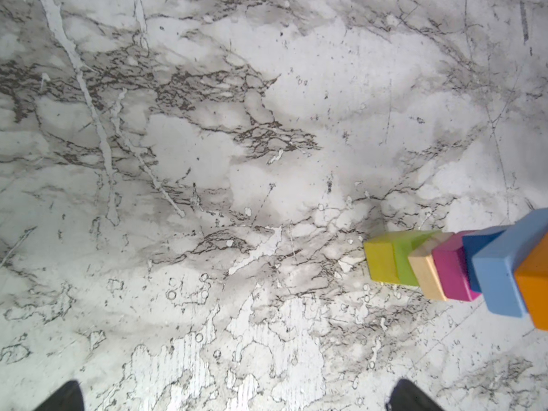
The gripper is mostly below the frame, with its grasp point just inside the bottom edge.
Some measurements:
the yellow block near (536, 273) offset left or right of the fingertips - 5 inches right
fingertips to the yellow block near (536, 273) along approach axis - 2 inches
